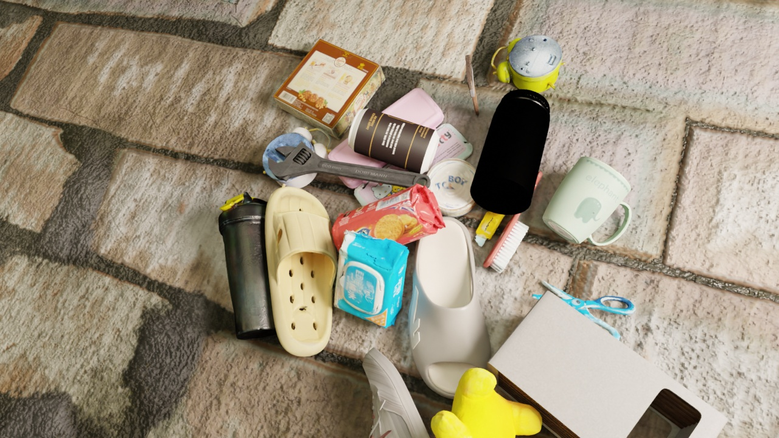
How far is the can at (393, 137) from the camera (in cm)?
85.7
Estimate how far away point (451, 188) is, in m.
0.831
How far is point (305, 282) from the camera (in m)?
0.783
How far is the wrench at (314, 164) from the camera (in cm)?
86.8
